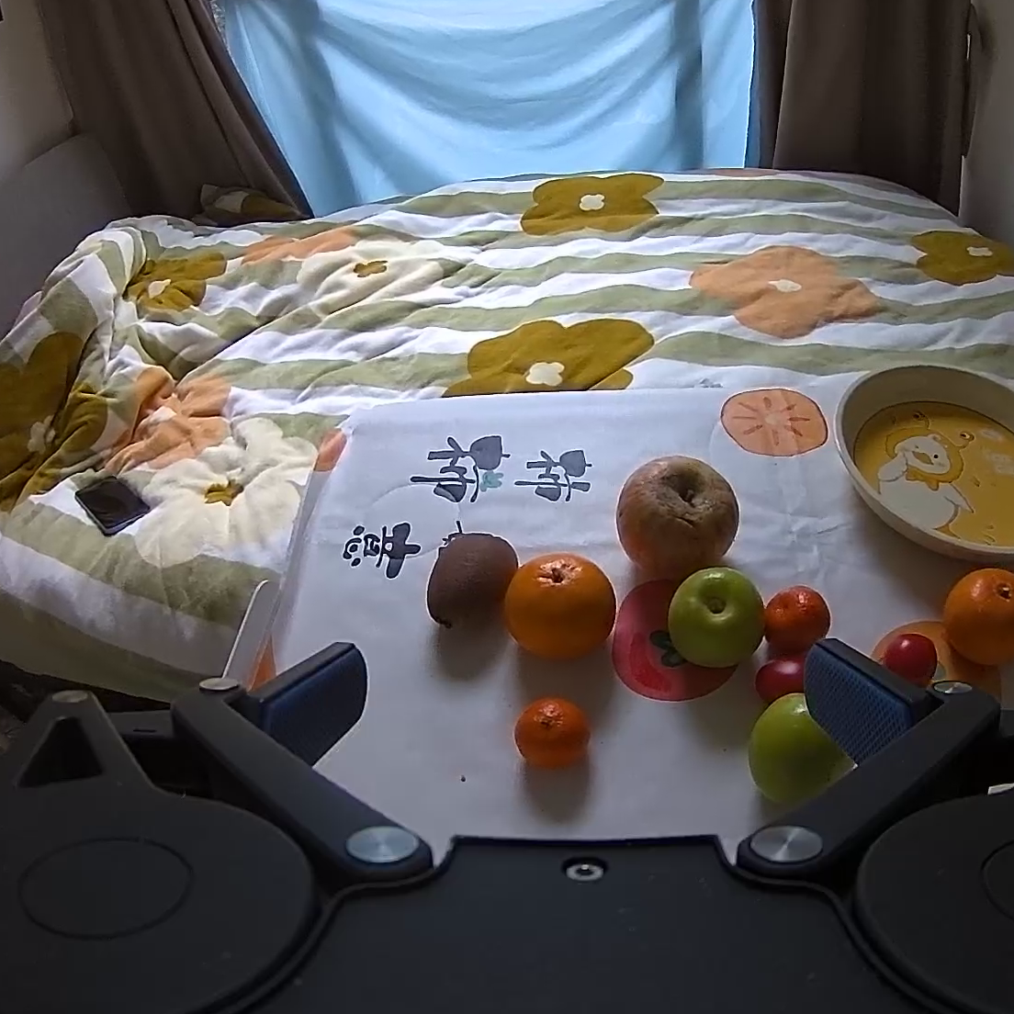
### Quick check: how far is the bed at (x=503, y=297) from the green apple at (x=794, y=752), in m? Roughly is fine. Leave out the unit.
0.92

### 0.07 m wide hole, the small orange mandarin pass or not
Yes

### which of the bed and the small orange mandarin does the camera see from farther away
bed

